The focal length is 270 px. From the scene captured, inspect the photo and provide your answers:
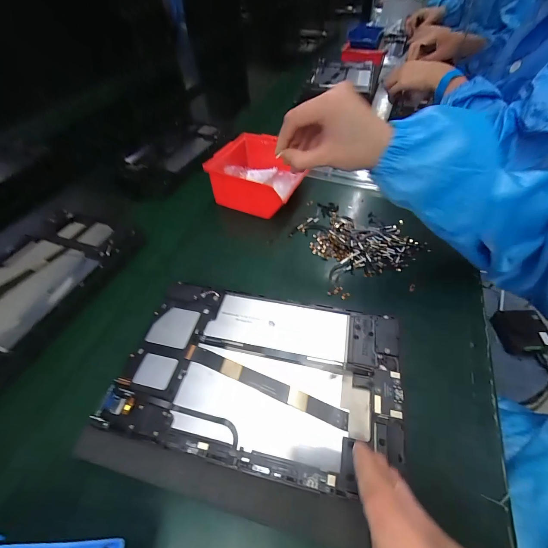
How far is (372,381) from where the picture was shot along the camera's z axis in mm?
226

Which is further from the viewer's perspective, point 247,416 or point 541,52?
point 541,52

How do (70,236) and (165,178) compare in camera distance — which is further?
(165,178)

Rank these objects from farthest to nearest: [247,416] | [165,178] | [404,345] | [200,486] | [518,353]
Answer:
[518,353], [165,178], [404,345], [247,416], [200,486]

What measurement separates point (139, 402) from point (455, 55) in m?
0.899

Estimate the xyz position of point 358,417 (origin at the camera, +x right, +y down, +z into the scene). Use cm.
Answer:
(6.6, 11.3, 21.2)

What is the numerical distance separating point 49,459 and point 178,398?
10.1 centimetres

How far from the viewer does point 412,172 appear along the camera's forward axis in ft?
0.796

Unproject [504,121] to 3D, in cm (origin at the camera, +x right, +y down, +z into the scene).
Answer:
(38.2, -25.4, 45.0)

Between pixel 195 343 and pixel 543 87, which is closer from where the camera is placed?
pixel 195 343

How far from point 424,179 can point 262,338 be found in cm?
20.7

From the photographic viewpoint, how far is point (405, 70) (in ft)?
1.830

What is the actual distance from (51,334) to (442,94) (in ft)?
2.360

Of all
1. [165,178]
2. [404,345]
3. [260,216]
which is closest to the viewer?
[404,345]

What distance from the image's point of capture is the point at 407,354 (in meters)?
0.362

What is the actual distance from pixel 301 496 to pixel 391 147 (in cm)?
28.7

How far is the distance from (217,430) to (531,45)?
789mm

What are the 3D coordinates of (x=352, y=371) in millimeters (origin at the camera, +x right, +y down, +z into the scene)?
(67, 83, 231)

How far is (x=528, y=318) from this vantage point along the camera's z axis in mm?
522

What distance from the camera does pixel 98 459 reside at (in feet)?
0.660

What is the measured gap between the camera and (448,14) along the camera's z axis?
2.879 feet

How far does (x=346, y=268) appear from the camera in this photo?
340mm

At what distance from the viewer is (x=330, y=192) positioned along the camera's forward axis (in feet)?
1.418
